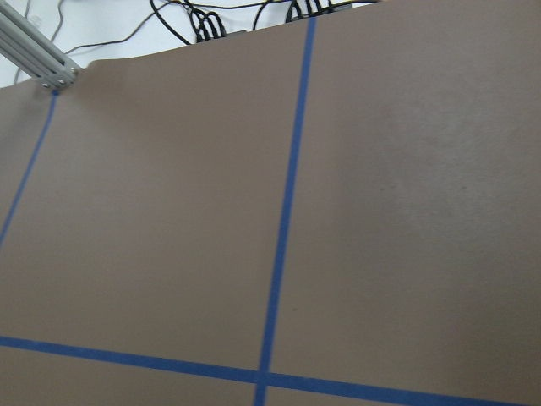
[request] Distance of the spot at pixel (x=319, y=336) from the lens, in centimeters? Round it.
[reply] About 33 centimeters
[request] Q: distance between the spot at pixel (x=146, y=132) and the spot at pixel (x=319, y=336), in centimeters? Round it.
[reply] About 35 centimeters
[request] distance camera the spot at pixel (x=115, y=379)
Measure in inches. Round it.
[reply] About 15 inches
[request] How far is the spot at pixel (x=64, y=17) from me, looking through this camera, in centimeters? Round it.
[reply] About 86 centimeters
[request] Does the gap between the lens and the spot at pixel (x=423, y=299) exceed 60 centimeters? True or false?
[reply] False
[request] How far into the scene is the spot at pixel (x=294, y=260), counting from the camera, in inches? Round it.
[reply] About 14 inches
